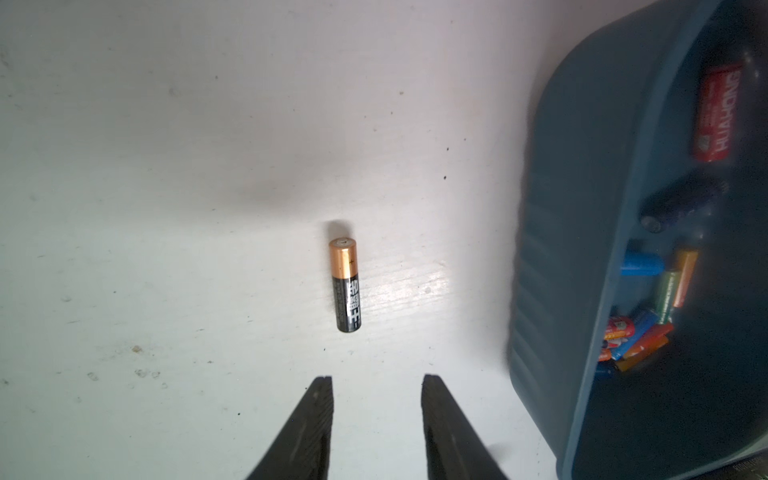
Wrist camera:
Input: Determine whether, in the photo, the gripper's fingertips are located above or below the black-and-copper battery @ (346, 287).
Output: Below
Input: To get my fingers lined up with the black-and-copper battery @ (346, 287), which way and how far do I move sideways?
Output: Left 0.018m
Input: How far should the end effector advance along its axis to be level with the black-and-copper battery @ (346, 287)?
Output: 0.048m
